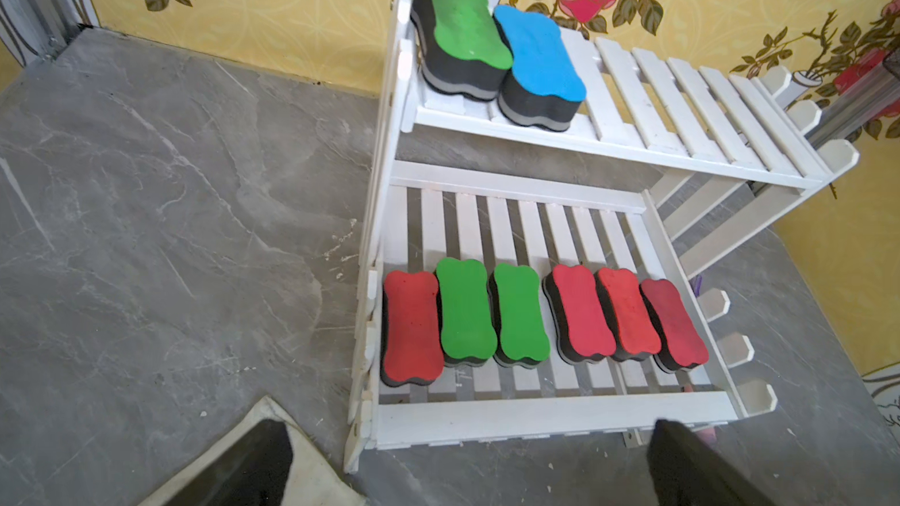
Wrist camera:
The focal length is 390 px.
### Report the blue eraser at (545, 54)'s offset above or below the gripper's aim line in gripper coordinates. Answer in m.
Up by 0.07 m.

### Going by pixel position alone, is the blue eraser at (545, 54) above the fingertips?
Yep.

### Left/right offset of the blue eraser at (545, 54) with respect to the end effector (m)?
Right by 0.04 m.

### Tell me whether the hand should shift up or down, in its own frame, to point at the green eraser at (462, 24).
Up.

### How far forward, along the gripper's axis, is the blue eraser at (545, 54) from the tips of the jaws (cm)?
15 cm.

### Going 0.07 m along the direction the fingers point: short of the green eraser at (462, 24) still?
Yep.

